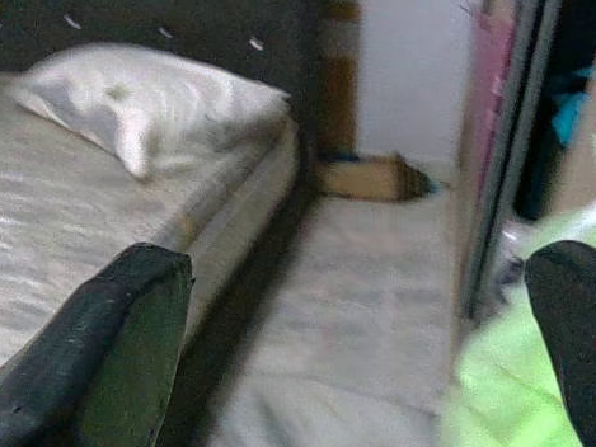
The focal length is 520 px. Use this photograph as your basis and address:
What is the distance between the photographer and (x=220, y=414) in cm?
99.1

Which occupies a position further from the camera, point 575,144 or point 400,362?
point 400,362

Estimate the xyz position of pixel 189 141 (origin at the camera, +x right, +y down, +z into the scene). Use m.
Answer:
(-0.215, -0.164, 1.045)

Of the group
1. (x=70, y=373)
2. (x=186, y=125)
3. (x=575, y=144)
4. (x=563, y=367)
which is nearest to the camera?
(x=70, y=373)

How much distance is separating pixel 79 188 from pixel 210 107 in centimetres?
29.6

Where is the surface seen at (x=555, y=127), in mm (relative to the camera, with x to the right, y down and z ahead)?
(447, -166, 865)

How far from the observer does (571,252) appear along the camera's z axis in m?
0.089

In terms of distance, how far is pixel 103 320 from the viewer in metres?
0.069

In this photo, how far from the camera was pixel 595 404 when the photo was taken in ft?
0.260

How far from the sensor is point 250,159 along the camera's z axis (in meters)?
1.144

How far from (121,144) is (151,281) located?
0.989m

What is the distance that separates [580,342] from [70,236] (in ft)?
2.882

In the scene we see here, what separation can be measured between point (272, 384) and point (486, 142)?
63.5 centimetres

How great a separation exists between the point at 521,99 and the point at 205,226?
594 millimetres

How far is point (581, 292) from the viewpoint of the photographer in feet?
0.268

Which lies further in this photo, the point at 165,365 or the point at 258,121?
the point at 258,121

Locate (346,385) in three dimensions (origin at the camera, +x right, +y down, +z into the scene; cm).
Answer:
(9.9, 32.9, 104.1)

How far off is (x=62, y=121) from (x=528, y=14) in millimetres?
1007

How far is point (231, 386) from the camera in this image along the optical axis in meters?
1.048

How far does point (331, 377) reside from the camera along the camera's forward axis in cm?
105.8

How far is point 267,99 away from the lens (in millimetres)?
1109

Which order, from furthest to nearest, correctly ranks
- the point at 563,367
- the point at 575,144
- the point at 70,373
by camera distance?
the point at 575,144 → the point at 563,367 → the point at 70,373

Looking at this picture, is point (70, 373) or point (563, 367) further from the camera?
point (563, 367)
